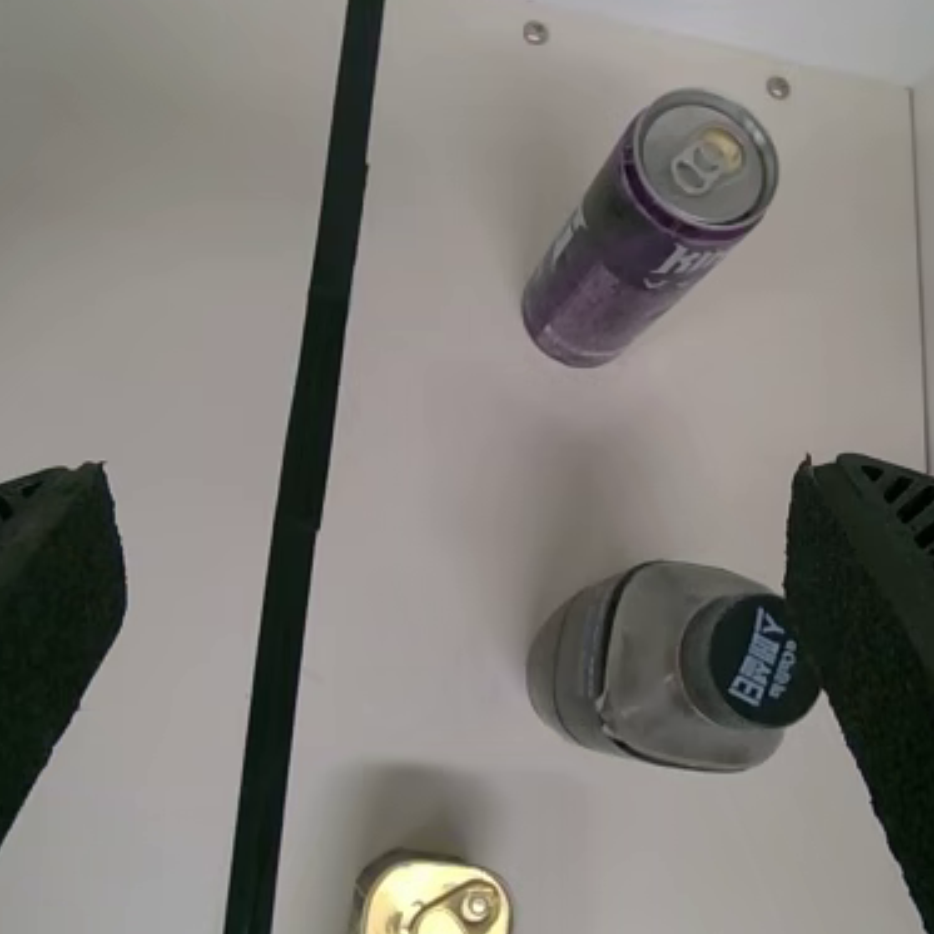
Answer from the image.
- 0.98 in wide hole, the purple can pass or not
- no
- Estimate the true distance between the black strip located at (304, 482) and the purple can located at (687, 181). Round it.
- 8 in
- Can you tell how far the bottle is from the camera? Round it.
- 12 in
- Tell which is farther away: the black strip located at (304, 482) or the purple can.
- the black strip
